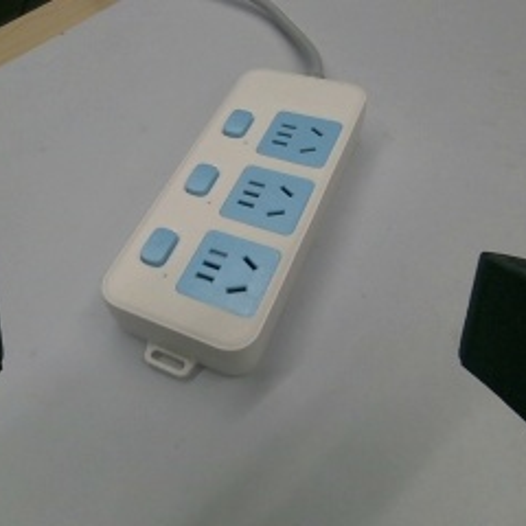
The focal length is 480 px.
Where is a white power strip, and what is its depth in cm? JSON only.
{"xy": [200, 277], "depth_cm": 19.6}
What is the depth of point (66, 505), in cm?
18.0
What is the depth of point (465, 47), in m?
0.30
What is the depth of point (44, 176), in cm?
28.5
